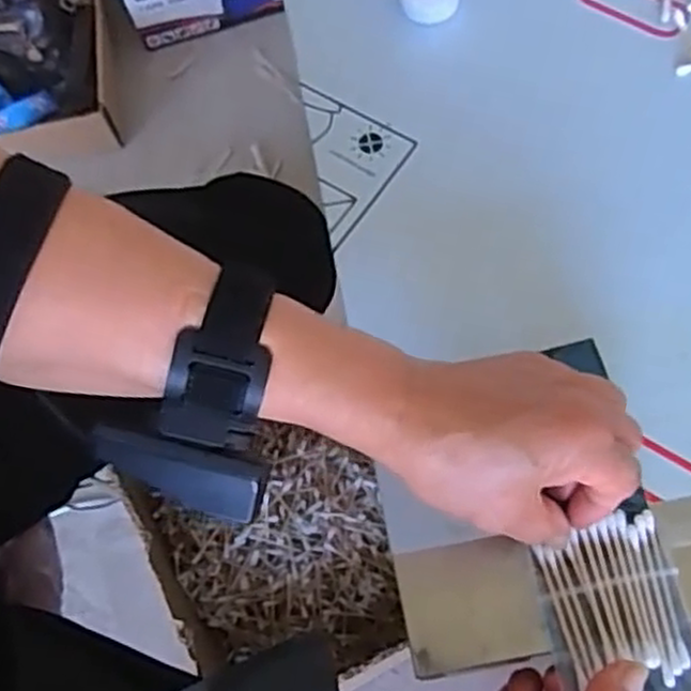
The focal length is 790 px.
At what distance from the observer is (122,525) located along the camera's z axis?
2.838ft

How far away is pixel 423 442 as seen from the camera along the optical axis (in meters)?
0.305

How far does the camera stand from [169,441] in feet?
1.048

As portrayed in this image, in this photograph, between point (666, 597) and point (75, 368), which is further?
point (666, 597)

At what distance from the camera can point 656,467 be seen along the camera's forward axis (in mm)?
371

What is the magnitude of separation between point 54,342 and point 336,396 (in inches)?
4.01

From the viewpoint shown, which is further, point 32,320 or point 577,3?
point 577,3

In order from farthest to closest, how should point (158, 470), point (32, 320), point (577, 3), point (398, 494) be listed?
point (577, 3) > point (398, 494) > point (158, 470) > point (32, 320)

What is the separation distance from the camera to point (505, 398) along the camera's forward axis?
313mm

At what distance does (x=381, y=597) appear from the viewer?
0.738 m

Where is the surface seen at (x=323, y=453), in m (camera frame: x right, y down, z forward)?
(-0.020, 0.110, 0.782)

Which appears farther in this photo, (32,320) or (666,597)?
(666,597)

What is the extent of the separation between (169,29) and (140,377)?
922 millimetres

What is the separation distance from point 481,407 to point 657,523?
4.81 inches

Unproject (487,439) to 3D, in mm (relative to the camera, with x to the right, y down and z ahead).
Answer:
(56, 37, 303)

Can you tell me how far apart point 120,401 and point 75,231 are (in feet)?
0.242

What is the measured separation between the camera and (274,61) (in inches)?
43.28

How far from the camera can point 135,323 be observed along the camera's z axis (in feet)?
0.941

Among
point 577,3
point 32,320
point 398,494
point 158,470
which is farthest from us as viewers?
point 577,3

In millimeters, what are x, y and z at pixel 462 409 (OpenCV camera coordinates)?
(47, 26, 309)

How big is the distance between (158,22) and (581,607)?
3.235 feet

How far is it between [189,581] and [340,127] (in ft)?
1.503

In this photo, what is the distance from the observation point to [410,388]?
0.315 m
